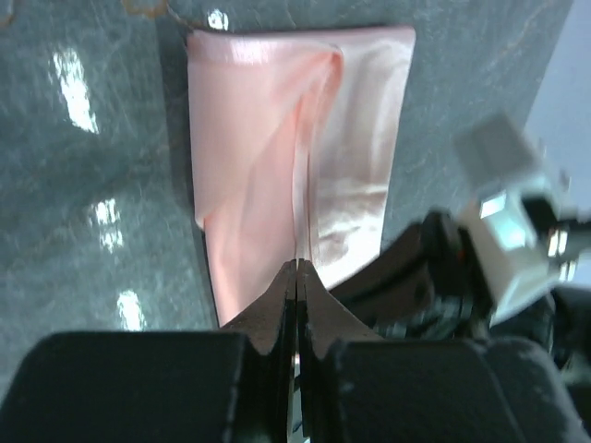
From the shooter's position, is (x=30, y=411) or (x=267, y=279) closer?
(x=30, y=411)

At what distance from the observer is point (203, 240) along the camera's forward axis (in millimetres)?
190

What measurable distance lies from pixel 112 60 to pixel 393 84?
0.177 meters

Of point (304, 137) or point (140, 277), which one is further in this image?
point (304, 137)

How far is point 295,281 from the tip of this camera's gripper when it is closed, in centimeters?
2.9

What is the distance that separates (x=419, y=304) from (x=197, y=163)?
4.64 inches

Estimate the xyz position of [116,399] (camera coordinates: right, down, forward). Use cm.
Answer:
(-1.6, 1.5, 3.1)

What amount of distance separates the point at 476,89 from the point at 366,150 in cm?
20.2

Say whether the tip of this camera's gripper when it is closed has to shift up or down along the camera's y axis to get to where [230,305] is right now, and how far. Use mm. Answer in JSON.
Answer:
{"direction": "down", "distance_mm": 31}

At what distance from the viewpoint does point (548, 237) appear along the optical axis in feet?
0.398

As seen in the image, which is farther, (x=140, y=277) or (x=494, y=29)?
(x=494, y=29)

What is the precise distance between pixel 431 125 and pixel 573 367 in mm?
226

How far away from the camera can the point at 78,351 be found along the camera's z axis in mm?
34

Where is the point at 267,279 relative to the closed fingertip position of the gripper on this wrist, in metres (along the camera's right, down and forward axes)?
(-0.020, 0.017, 0.080)

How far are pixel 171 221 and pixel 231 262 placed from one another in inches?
1.77

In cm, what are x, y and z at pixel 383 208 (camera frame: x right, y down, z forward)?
(6.9, -1.2, 30.1)

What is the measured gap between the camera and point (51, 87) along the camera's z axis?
11.6cm

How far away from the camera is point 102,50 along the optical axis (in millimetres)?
122

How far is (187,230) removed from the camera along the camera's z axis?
0.589 feet

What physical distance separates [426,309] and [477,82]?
0.315 meters

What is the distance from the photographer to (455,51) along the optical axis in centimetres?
31.0

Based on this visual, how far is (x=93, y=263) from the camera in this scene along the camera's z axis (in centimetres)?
15.1

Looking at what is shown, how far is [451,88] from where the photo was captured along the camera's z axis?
0.332 metres

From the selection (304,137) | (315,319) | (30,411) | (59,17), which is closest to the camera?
(30,411)

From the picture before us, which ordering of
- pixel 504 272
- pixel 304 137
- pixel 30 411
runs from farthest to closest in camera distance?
pixel 304 137 > pixel 504 272 > pixel 30 411

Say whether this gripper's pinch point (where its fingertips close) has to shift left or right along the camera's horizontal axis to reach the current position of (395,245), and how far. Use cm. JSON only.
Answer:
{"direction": "right", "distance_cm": 5.1}

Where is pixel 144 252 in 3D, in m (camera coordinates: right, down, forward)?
(-0.072, 0.014, 0.167)
